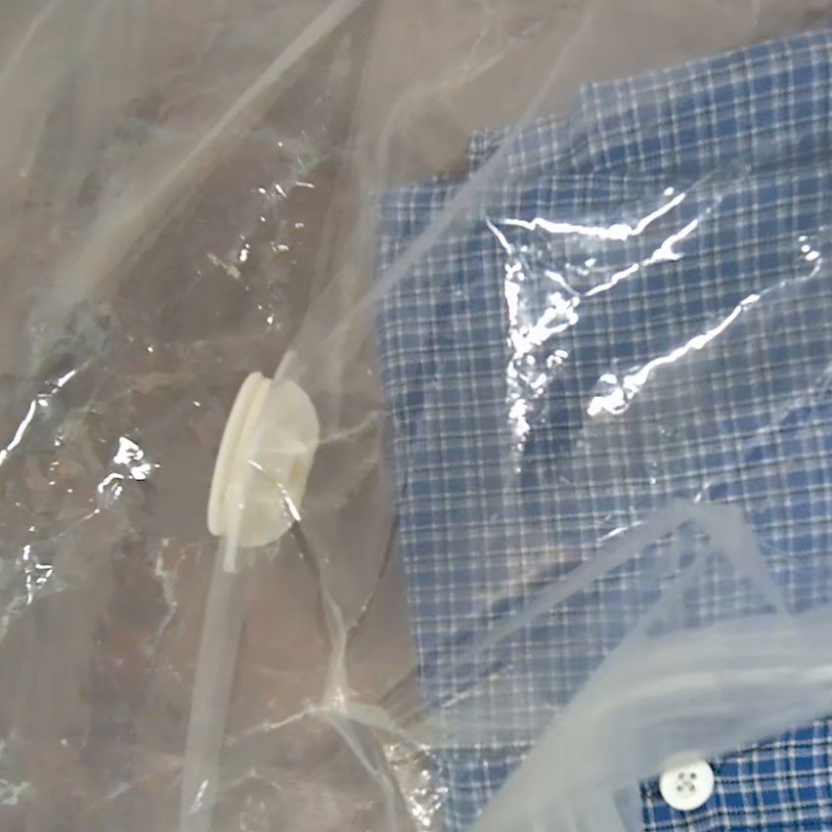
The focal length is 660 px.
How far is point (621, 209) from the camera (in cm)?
17.6
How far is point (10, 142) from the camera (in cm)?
20.1
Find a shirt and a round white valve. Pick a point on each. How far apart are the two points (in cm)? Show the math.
Shirt: at (754, 289), depth ≈ 17.1 cm
Round white valve: at (271, 436), depth ≈ 19.0 cm
Difference in the image plane ≈ 13.6 cm
Depth difference = 19.0 - 17.1 = 1.9 cm
Straight-line distance = √(difference in the image plane² + depth difference²) = √(13.6² + 1.9²) = 13.7 cm
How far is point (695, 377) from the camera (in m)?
0.172
